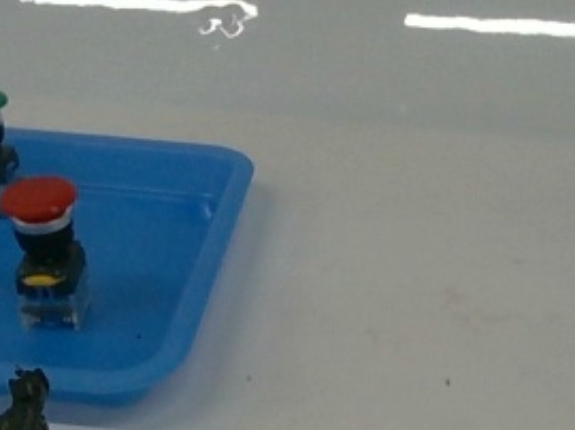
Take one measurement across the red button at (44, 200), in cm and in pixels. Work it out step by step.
Actual span: about 3.7 cm
Edge pixels: (1, 200), (75, 200)
Apparent span = 75 - 1 = 74 px
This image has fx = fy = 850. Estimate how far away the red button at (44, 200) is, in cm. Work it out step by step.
Depth = focal length * actual span / apparent span = 850 * 3.7 / 74 = 42.5 cm
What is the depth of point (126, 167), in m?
0.59
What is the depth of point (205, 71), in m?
0.76
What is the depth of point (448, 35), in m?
0.74
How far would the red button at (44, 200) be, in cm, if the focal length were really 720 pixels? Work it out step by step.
Depth = focal length * actual span / apparent span = 720 * 3.7 / 74 = 36.0 cm
